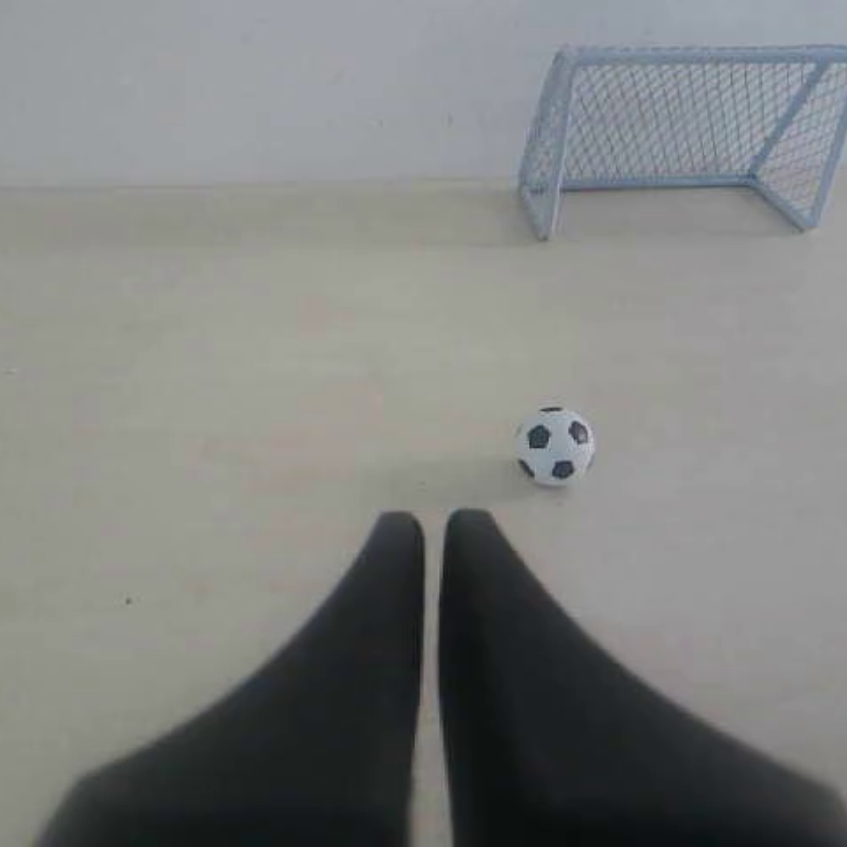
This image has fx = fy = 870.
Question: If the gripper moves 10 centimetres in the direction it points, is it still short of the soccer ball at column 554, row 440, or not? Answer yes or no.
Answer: yes

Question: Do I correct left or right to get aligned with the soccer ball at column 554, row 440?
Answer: right

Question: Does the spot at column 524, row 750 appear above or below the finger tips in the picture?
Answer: below

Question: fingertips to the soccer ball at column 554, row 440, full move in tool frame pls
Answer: right: 5.0 centimetres, down: 8.2 centimetres, forward: 24.1 centimetres

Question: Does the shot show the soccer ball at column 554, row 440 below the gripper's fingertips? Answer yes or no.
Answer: no

